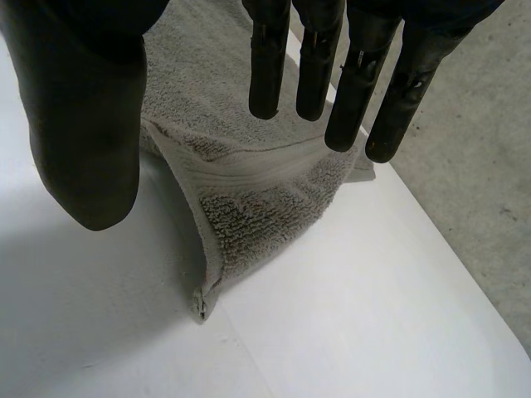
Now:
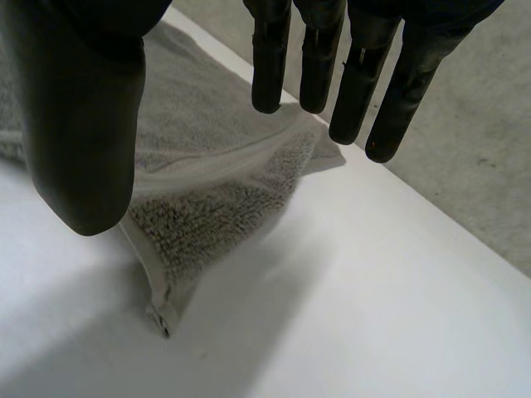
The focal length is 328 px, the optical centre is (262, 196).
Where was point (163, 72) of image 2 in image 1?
[229, 47]
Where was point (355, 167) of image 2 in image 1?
[382, 184]
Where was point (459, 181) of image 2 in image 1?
[476, 223]
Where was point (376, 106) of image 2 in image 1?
[418, 128]
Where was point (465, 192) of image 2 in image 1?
[478, 236]
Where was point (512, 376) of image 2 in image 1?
out of view
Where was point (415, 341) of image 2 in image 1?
[399, 369]
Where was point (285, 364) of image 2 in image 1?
[290, 364]
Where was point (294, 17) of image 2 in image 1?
hidden
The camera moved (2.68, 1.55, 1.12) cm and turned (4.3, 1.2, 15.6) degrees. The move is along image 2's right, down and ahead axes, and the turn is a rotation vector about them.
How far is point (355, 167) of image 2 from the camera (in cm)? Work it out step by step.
In image 1: (382, 184)
Lens distortion: small
Without the rotation = (382, 184) rotated by (-4.3, -1.2, -15.6) degrees = (370, 178)
Shift in x = 370 − 355 = 15 px
Pixels from centre = 370 − 262 = 108 px
Depth = (focal length × move right − pixels from centre × move ahead) / shift = (328 × 2.68 − 108 × 1.12) / 15 = (879.04 − 120.96) / 15 = 758.08 / 15 = 50.5 cm
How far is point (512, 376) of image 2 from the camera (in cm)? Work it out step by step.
In image 1: out of view, so can't triangulate
Estimated depth ≈ 27.6 cm
